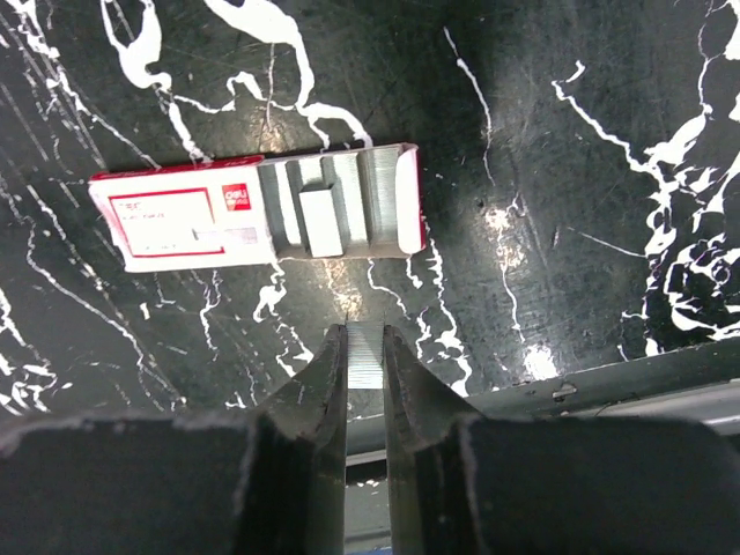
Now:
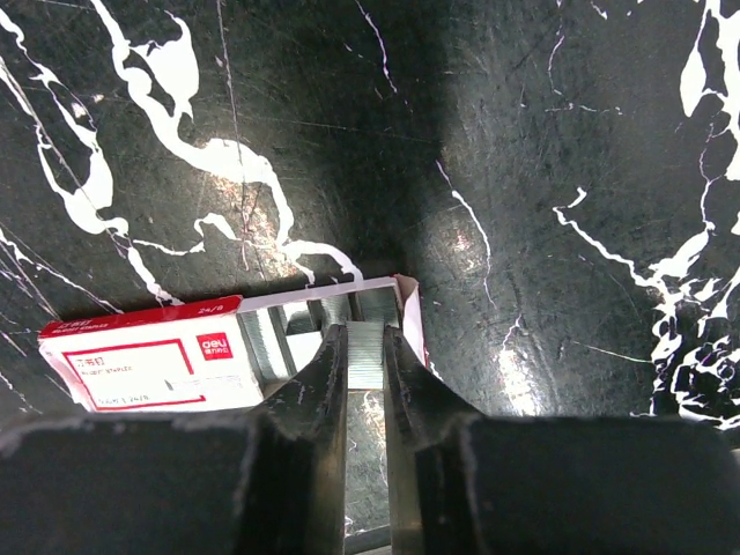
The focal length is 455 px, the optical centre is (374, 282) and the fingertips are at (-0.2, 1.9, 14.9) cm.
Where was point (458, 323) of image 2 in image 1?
[458, 198]
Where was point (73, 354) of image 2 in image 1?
[116, 198]
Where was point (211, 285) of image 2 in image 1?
[238, 144]
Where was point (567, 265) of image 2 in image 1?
[563, 143]
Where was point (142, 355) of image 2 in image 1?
[174, 202]
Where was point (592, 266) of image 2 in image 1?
[588, 146]
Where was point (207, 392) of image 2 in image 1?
[227, 244]
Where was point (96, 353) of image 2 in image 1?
[135, 198]
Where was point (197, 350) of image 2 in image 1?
[220, 200]
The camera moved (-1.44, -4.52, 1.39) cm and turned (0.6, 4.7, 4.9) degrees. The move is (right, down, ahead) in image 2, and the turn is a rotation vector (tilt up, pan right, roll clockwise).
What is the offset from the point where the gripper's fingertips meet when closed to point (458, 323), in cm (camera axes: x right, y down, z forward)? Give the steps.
In image 1: (458, 198)
Lens distortion: small
With the camera's turn undone = (458, 198) rotated by (-0.6, -4.7, -4.9) degrees = (413, 199)
Shift in y = 199 − 323 = -124 px
Pixels from centre = 199 − 282 = -83 px
Depth = (focal length × move down − pixels from centre × move ahead) ÷ shift = (455 × (-4.52) − (-83) × 1.39) ÷ (-124) = (-2056.6 − (-115.37)) ÷ (-124) = -1941.23 ÷ (-124) = 15.7 cm
Right of the camera = (x − centre x) × depth ÷ focal length = (458 − 374) × 15.7 ÷ 455 = 2.9 cm
Down from the camera = (y − centre y) × depth ÷ focal length = (323 − 282) × 15.7 ÷ 455 = 1.4 cm
From the fingertips = (right, down, depth) − fingertips = (2.9, 1.4, 15.7) − (-0.2, 1.9, 14.9) = (3.1, -0.5, 0.8) cm
Would the fingertips close on that exact spot? maybe
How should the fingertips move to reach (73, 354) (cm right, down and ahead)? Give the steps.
In image 1: (116, 198)
Lens distortion: small
With the camera's turn undone = (116, 198) rotated by (-0.6, -4.7, -4.9) degrees = (58, 224)
Shift in y = 224 − 354 = -130 px
Pixels from centre = 224 − 282 = -58 px
Depth = (focal length × move down − pixels from centre × move ahead) ÷ shift = (455 × (-4.52) − (-58) × 1.39) ÷ (-130) = (-2056.6 − (-80.62)) ÷ (-130) = -1975.98 ÷ (-130) = 15.2 cm
Right of the camera = (x − centre x) × depth ÷ focal length = (73 − 374) × 15.2 ÷ 455 = -10.1 cm
Down from the camera = (y − centre y) × depth ÷ focal length = (354 − 282) × 15.2 ÷ 455 = 2.4 cm
From the fingertips = (right, down, depth) − fingertips = (-10.1, 2.4, 15.2) − (-0.2, 1.9, 14.9) = (-9.9, 0.5, 0.3) cm
Would the fingertips close on that exact spot? no
